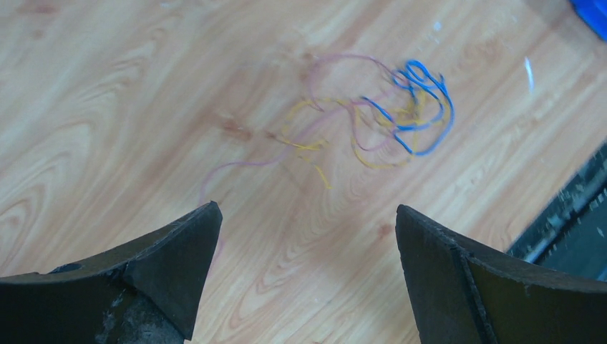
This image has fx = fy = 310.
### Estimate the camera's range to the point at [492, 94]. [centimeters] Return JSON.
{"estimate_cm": 29.9}

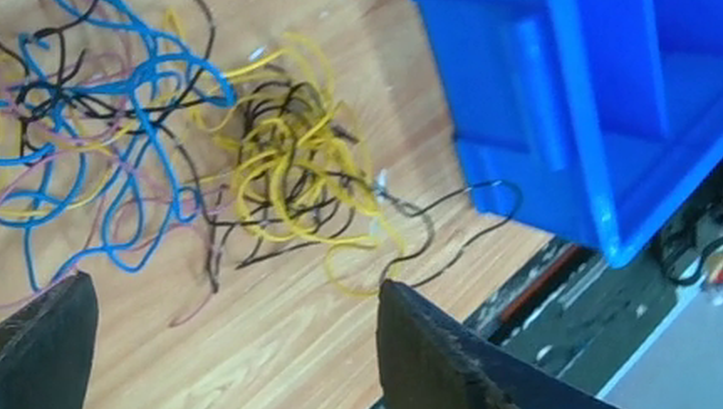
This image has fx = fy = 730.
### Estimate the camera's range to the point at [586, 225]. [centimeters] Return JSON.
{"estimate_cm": 35.7}

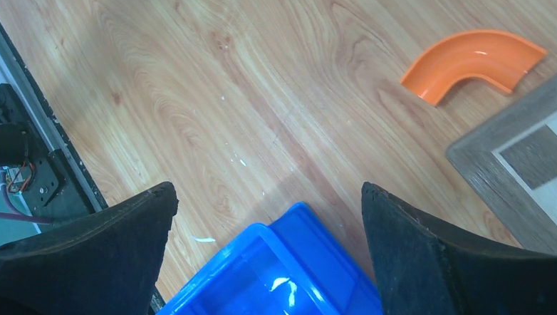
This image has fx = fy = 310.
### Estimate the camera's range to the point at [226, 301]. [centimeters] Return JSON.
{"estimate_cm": 34.1}

